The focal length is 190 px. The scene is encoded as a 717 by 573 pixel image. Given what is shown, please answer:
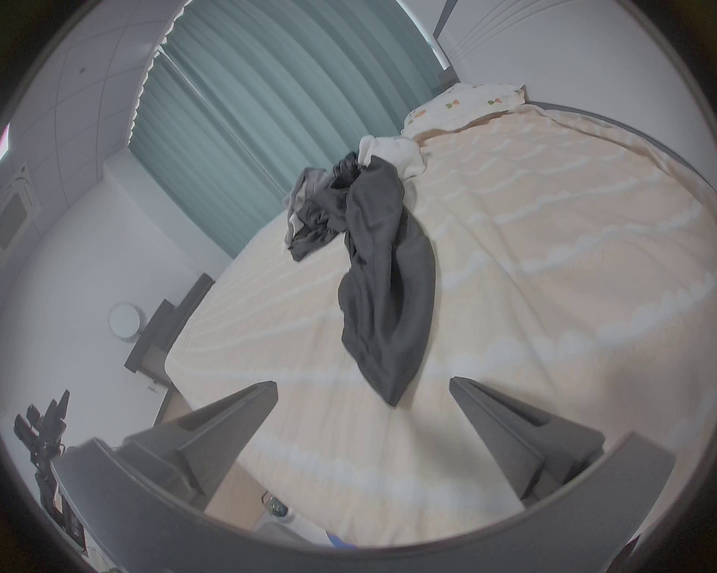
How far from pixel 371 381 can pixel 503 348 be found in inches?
3.80

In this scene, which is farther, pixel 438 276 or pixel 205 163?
pixel 205 163

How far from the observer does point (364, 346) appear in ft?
0.524

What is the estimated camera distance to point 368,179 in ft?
1.080

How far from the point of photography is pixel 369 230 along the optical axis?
28.5 cm

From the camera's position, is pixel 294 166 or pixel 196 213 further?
pixel 196 213

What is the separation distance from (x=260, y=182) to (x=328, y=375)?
7.093 feet

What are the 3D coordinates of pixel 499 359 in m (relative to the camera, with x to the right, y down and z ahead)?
(0.088, 0.046, 0.100)

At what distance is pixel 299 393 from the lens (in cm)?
18.0

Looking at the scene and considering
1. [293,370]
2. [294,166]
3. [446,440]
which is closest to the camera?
[446,440]

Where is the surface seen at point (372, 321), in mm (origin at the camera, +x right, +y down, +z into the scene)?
(13, 31, 171)

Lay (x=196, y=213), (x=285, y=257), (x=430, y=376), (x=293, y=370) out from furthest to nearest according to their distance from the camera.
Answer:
(x=196, y=213) → (x=285, y=257) → (x=293, y=370) → (x=430, y=376)

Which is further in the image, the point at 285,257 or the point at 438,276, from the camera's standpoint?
the point at 285,257

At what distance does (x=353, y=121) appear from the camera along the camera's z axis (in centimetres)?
120.3

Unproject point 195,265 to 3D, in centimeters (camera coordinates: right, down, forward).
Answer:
(-233.0, -31.0, 226.9)

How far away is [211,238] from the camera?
2506 mm

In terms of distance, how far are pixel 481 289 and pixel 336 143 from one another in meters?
1.717

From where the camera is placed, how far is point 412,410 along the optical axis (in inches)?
4.49

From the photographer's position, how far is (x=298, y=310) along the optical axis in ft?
0.956

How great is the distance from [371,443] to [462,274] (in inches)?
6.04

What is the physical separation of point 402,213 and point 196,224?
3324 mm

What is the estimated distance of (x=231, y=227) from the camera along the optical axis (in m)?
2.269

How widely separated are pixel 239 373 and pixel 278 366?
115 mm
